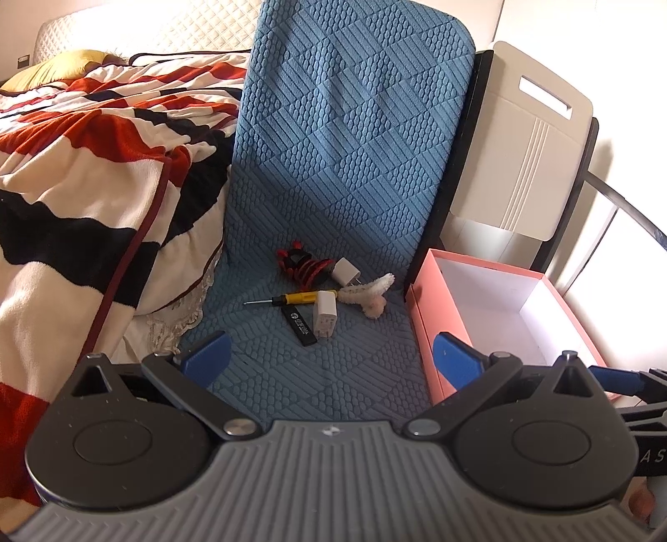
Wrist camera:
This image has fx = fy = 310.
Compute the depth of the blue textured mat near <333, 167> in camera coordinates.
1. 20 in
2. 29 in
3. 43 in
1

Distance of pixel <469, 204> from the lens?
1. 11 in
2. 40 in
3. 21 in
3

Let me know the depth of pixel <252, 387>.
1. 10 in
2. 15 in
2

